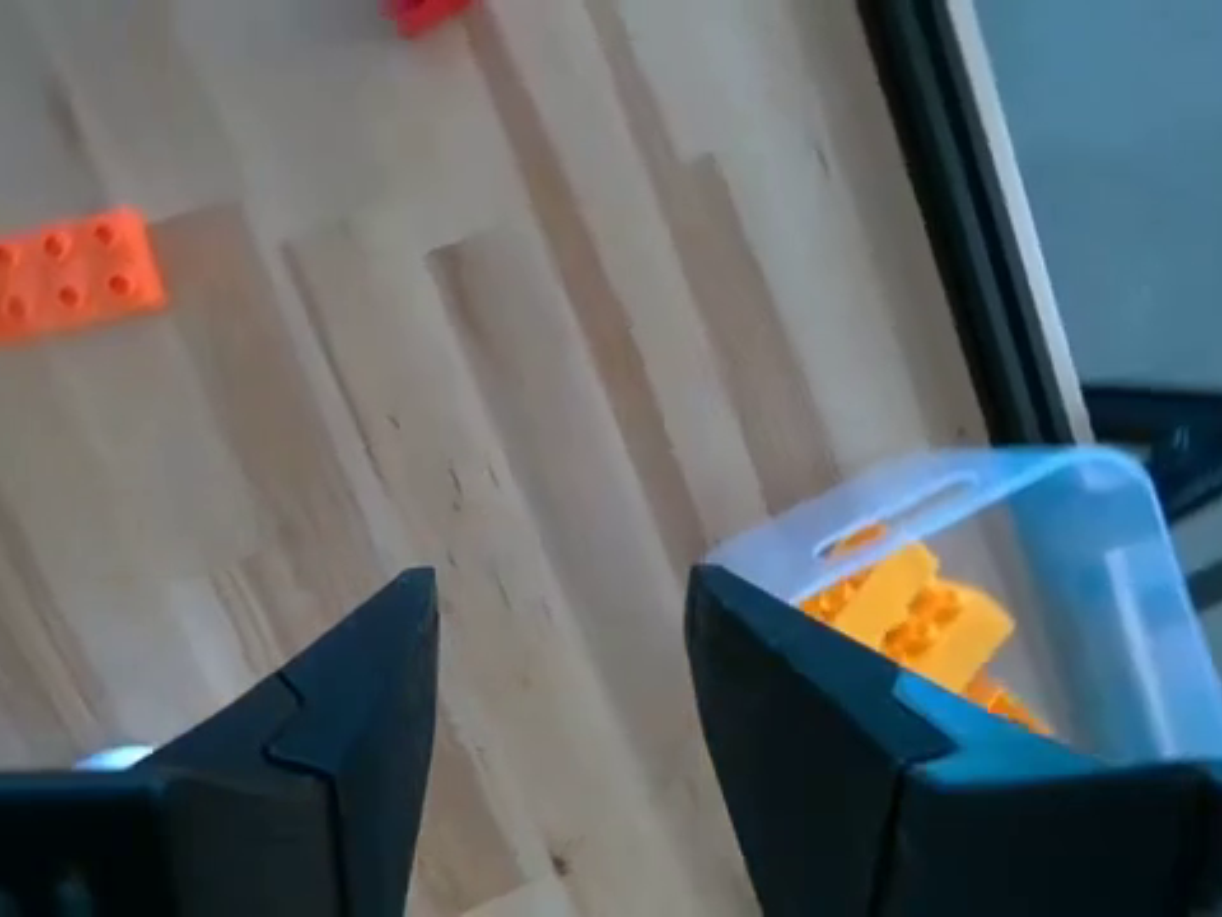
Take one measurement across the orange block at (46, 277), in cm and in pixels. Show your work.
Physical size ≈ 3.3 cm
Edge pixels: (35, 229), (59, 333)
Size in the image = sqrt((59 - 35)^2 + (333 - 229)^2) = 107 px
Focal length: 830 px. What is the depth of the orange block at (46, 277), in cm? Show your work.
Depth = focal length * physical size / size in the image = 830 * 3.3 / 107 = 25.6 cm
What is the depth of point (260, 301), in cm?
29.1
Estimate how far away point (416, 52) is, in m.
0.287
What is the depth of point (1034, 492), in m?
0.310
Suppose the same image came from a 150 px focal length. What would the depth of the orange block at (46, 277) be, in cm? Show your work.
Depth = focal length * physical size / size in the image = 150 * 3.3 / 107 = 4.6 cm
